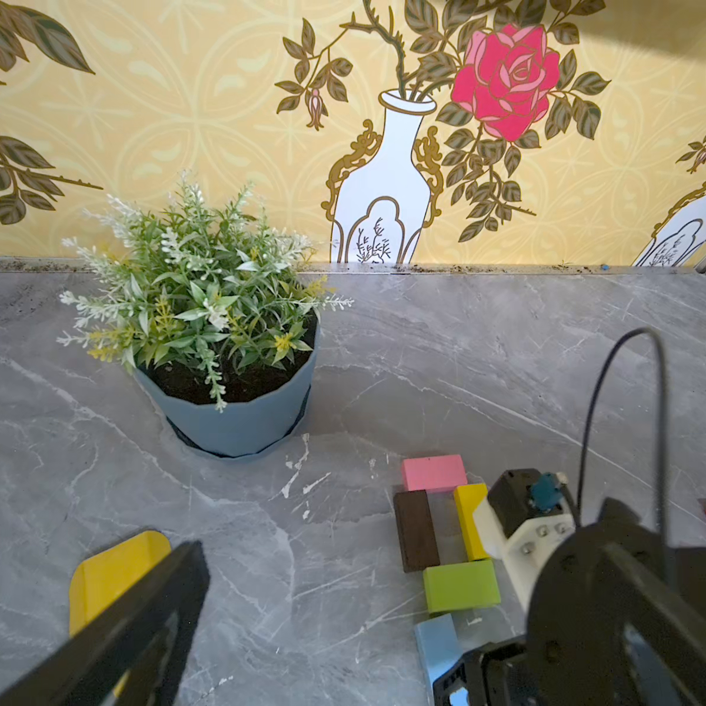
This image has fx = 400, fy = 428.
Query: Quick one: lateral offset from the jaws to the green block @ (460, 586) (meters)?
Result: right by 0.057 m
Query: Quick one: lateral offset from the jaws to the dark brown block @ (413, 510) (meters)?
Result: right by 0.020 m
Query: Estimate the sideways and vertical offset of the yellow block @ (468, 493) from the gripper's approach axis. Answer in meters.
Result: right by 0.073 m, down by 0.201 m
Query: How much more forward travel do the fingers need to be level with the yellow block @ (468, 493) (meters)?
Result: about 0.208 m
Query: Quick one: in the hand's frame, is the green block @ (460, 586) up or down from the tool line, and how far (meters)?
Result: down by 0.227 m
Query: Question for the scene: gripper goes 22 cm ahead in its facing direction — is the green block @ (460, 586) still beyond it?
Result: no
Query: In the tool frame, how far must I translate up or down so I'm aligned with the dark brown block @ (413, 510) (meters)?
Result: down by 0.198 m
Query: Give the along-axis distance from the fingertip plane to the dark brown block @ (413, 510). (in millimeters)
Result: about 188 mm
